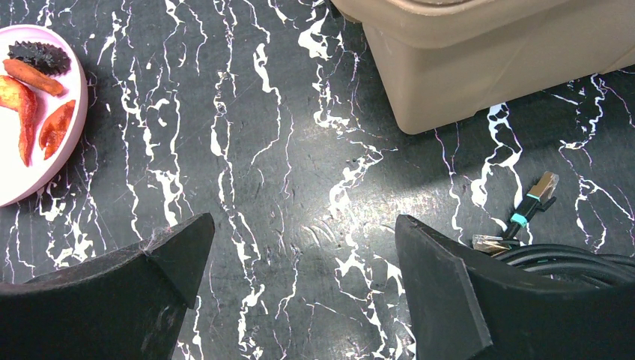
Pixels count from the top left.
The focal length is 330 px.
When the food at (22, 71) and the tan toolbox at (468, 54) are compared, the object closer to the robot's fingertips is the tan toolbox.
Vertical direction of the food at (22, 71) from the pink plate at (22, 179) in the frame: up
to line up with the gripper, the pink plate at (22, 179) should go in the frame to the right.
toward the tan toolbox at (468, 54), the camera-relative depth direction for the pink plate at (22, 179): closer
